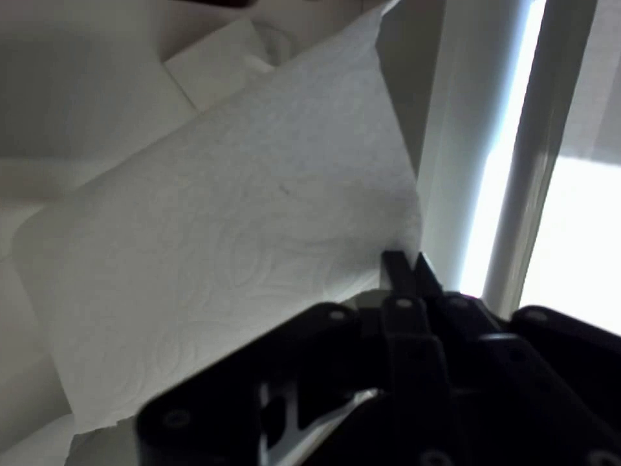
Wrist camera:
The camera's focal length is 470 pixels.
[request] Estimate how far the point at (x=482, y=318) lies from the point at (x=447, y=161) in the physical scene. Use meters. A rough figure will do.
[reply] Approximately 0.31m
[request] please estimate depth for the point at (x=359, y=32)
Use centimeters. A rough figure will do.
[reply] Approximately 14cm
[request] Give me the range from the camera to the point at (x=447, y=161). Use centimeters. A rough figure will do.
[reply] Approximately 41cm
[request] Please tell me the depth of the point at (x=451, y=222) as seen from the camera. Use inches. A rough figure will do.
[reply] Approximately 17in
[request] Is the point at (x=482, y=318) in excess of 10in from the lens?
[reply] No
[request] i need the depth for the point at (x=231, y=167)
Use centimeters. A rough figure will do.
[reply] Approximately 16cm
